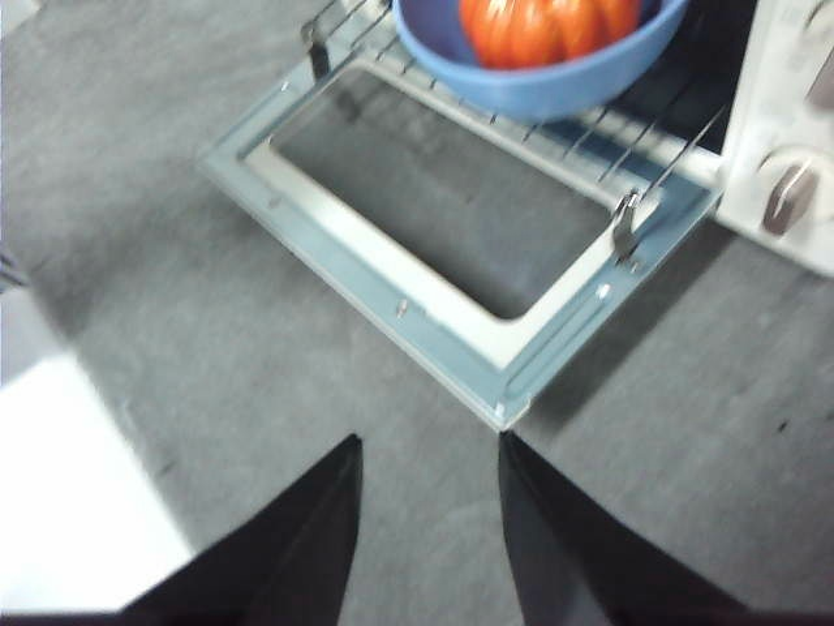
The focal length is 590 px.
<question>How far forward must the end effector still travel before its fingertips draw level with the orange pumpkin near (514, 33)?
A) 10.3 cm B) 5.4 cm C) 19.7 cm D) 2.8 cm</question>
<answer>C) 19.7 cm</answer>
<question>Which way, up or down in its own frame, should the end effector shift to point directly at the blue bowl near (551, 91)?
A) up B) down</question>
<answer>A) up</answer>
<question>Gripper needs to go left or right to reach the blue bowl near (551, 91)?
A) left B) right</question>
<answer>B) right</answer>
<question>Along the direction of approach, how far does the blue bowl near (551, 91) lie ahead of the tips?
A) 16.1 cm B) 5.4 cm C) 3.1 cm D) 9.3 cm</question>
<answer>A) 16.1 cm</answer>
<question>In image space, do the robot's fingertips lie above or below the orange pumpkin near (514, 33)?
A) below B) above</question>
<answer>A) below</answer>
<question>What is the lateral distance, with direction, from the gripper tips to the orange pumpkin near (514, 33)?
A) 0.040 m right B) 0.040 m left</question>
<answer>A) 0.040 m right</answer>
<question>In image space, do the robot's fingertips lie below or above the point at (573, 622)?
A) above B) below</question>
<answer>A) above</answer>
